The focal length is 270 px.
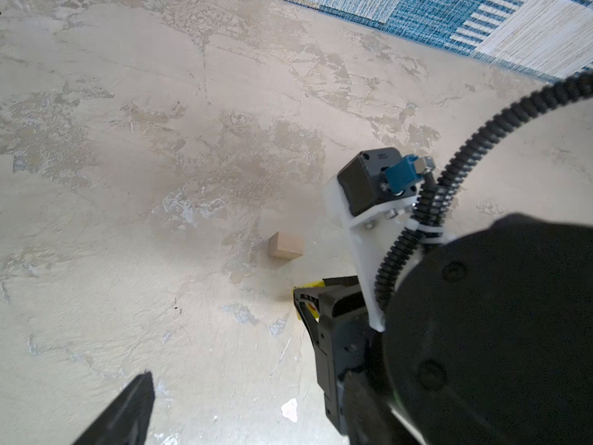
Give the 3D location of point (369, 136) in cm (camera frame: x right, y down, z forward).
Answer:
(10.2, -11.9, 40.8)

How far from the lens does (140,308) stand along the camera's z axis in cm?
23.1

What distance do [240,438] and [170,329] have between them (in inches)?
4.30

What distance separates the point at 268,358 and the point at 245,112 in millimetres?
272

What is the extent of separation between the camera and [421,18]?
525 mm

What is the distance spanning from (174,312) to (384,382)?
184mm

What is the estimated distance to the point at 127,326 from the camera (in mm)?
223

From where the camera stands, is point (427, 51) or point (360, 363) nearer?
point (360, 363)

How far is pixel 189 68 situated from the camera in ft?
1.048

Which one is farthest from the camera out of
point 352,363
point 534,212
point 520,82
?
point 520,82

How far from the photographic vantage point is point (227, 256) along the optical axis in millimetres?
277

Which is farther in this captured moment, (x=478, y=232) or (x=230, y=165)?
(x=230, y=165)

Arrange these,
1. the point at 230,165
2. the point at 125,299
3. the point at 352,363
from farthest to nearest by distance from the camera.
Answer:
the point at 230,165, the point at 125,299, the point at 352,363

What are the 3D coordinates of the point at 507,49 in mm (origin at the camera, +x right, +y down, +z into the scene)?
(421, -331, 614)

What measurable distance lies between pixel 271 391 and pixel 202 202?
191 millimetres

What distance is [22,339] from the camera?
18.8 centimetres

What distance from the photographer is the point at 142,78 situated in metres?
0.290

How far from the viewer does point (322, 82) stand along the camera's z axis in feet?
1.322

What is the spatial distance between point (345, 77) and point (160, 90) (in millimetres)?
280

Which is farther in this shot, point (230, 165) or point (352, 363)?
point (230, 165)

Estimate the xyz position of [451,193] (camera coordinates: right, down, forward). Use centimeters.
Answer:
(7.3, -1.4, 14.4)

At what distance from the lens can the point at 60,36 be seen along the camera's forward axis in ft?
0.861

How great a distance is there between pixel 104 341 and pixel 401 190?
258 millimetres
